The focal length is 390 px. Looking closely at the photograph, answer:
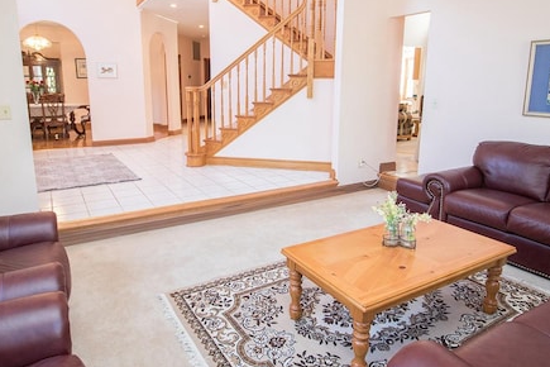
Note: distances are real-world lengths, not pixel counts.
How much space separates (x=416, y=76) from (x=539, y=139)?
581cm

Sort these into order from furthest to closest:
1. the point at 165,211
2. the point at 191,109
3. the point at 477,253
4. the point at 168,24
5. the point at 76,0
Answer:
1. the point at 168,24
2. the point at 76,0
3. the point at 191,109
4. the point at 165,211
5. the point at 477,253

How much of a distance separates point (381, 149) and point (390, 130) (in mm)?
292

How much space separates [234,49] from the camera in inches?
270

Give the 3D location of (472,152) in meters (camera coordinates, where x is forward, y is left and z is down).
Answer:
(4.34, -2.14, -0.35)

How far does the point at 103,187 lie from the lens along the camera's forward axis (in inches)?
191

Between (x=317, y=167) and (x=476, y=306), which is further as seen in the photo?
(x=317, y=167)

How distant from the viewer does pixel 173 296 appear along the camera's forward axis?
2584 mm

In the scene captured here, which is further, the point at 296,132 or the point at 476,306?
the point at 296,132

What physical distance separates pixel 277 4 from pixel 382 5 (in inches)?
116

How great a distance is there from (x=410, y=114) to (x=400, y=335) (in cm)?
751

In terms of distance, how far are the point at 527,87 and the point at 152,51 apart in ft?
27.2

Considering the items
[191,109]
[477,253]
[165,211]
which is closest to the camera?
[477,253]

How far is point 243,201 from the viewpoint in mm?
4411

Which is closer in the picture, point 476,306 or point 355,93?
point 476,306

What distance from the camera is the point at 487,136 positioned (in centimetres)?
418

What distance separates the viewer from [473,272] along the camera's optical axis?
7.23 feet

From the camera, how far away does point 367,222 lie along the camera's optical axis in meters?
4.05

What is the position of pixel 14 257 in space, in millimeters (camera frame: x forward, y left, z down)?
(2007, 1378, 388)

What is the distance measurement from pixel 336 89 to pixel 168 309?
3.44 metres

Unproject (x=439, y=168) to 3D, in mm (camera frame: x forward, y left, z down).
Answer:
(4710, -1940, -185)

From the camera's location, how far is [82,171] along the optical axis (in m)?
5.68

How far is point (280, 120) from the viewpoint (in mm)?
5974
